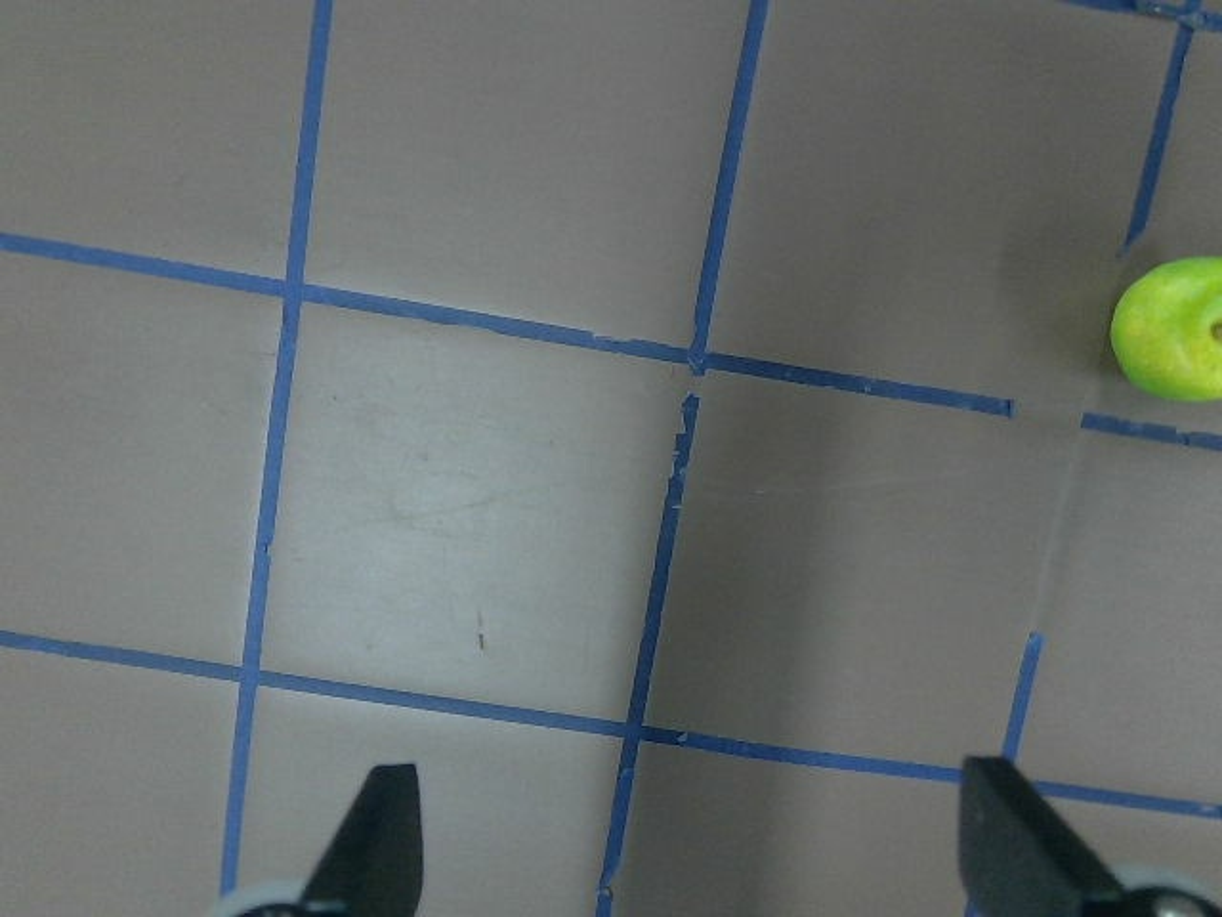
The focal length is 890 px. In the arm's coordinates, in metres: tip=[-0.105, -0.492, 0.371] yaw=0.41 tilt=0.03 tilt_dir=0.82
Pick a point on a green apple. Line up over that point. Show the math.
Green apple: at (1169, 316)
Spot straight below the gripper: (623, 495)
Gap right in the image: about 0.290 m
Gap up in the image: about 0.096 m
Image right, in the arm's axes = (cos(yaw), sin(yaw)) = (cos(0.41), sin(0.41)) = (0.917, 0.399)
Image up, in the arm's axes = (-sin(yaw), cos(yaw)) = (-0.399, 0.917)
Move = gap right * image right + gap up * image up = 0.290 * (0.917, 0.399) + 0.096 * (-0.399, 0.917) = (0.228, 0.204) m
New position = tip + move = (-0.105, -0.492) + (0.228, 0.204) = (0.123, -0.288) m
Length of the move = sqrt(0.228^2 + 0.204^2) = 0.306 m
Lined up before the move (within 0.02 m)? 0.306 >= 0.02, so no
